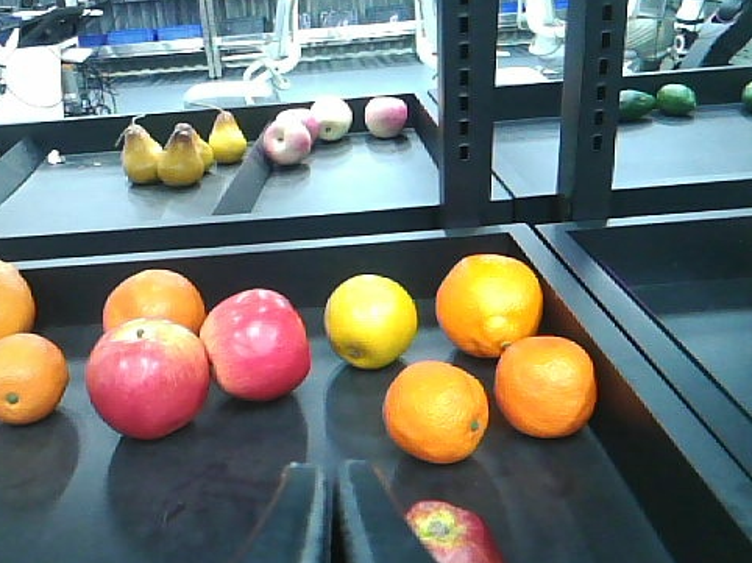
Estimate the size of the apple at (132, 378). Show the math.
True span ≈ 9.5 cm
Edges: (86, 378), (209, 378)
Apparent span = 209 - 86 = 123 px
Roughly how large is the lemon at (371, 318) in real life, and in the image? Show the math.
True span ≈ 8.3 cm
Edges: (371, 275), (371, 368)
Apparent span = 368 - 275 = 93 px
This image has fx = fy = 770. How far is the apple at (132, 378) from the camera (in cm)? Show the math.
Depth = focal length * true span / apparent span = 770 * 9.5 / 123 = 59.5 cm
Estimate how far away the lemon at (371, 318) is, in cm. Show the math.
Depth = focal length * true span / apparent span = 770 * 8.3 / 93 = 68.7 cm
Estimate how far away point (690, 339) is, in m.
0.701
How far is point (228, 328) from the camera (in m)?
0.624
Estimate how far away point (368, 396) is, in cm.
66.1
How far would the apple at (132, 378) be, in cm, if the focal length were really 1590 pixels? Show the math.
Depth = focal length * true span / apparent span = 1590 * 9.5 / 123 = 122.8 cm
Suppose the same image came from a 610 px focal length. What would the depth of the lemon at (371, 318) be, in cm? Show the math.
Depth = focal length * true span / apparent span = 610 * 8.3 / 93 = 54.4 cm
